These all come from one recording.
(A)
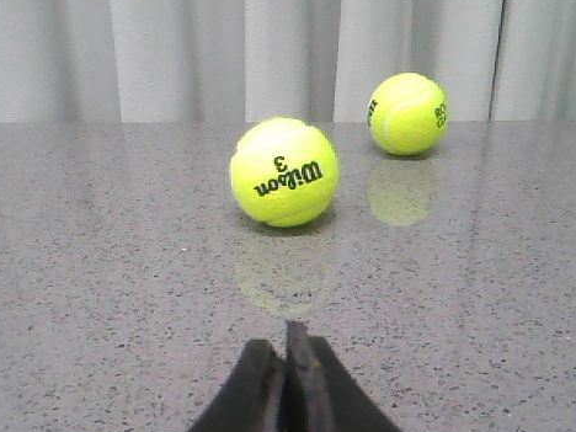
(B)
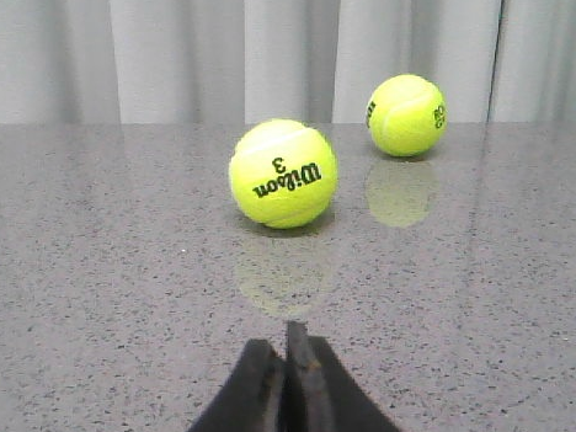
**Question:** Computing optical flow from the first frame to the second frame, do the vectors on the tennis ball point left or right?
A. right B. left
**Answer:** A. right

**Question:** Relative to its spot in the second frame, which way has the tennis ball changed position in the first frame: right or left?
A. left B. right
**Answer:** A. left

